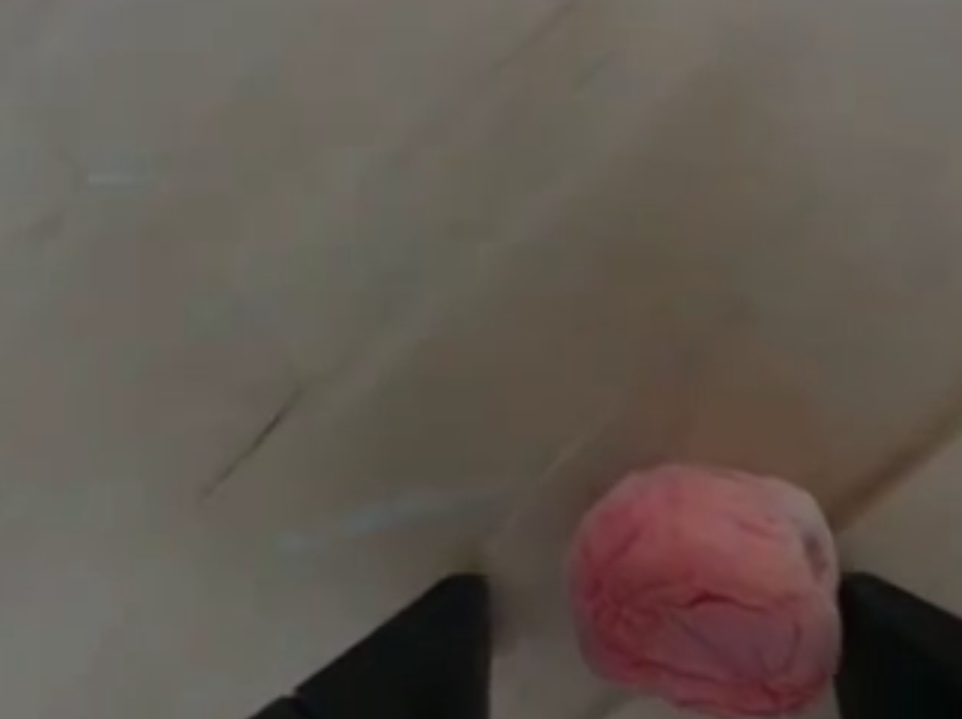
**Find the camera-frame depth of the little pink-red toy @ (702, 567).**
8.6 centimetres.

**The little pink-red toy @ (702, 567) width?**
2.4 centimetres.

